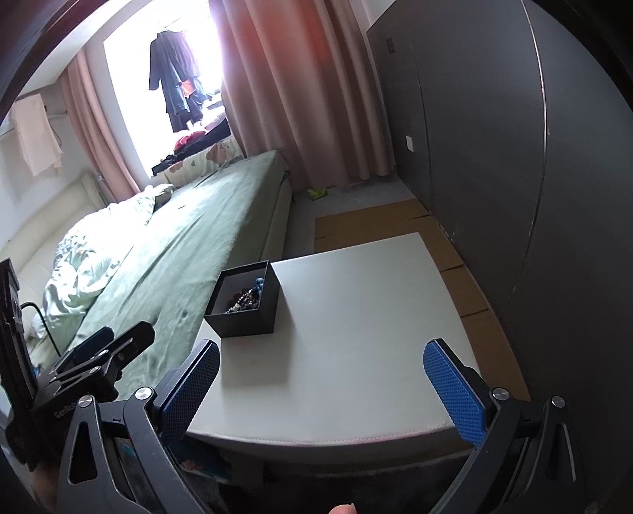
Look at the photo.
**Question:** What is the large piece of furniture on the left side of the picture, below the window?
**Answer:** It is a bed.

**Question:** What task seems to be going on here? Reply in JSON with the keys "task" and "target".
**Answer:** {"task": "reaching toward a table with a gripper, perhaps to handle small items", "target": "an open box of small beaded-looking items"}

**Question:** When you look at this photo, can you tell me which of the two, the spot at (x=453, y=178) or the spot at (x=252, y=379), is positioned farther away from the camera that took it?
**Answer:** the spot at (x=453, y=178)

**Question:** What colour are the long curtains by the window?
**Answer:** The curtains are pink.

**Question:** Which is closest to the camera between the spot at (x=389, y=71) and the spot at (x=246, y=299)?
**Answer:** the spot at (x=246, y=299)

